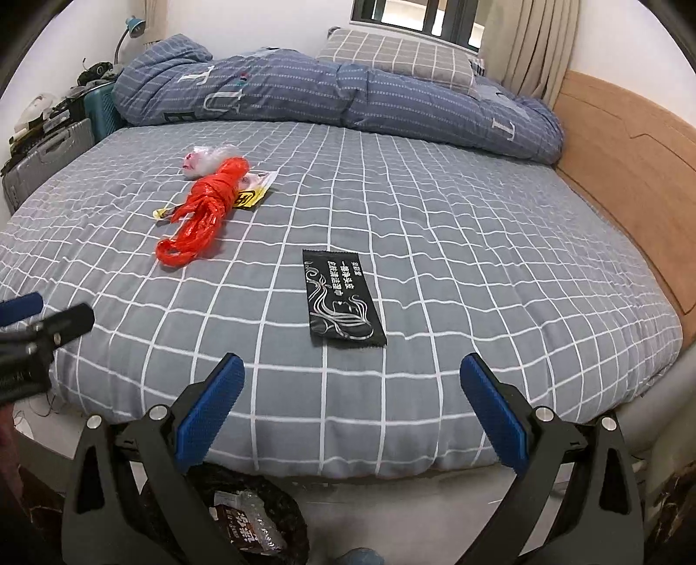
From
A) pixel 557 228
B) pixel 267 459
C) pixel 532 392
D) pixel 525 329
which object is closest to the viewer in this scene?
pixel 267 459

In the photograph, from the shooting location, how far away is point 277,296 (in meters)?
0.227

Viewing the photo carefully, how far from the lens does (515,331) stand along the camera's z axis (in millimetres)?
249

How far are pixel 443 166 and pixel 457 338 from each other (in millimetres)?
532

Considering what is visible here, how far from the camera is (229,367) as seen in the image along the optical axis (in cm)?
9.9

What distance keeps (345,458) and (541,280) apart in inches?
13.34

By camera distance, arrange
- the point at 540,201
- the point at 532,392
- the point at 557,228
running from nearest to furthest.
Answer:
1. the point at 532,392
2. the point at 557,228
3. the point at 540,201

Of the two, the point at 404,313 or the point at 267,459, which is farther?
the point at 404,313

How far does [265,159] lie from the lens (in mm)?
475

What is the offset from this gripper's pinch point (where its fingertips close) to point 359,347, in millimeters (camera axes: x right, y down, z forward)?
(3, 13, 76)

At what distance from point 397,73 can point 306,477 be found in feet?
3.550

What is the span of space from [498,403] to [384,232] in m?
0.279

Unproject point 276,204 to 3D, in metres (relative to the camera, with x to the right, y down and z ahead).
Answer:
(-0.105, -0.107, 0.341)

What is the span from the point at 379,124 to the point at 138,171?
69.0 cm

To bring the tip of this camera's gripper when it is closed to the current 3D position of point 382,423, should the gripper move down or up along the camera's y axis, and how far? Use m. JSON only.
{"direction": "down", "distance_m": 0.066}

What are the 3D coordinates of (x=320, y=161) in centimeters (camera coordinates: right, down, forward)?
(-6.8, -24.1, 49.1)

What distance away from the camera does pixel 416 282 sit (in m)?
0.276

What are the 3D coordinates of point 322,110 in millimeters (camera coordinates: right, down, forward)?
(-100, -534, 701)

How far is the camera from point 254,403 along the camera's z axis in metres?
0.166

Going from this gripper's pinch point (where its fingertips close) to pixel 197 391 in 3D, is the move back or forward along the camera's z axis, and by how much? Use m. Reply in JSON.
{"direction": "back", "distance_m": 0.051}

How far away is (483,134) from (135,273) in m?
1.029

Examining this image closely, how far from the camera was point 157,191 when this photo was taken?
33.3cm

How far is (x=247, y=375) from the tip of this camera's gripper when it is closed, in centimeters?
9.5

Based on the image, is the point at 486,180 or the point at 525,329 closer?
the point at 525,329

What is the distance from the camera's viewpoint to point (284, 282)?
241mm

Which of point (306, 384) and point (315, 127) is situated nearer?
point (306, 384)

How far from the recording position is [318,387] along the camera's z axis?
0.591 ft
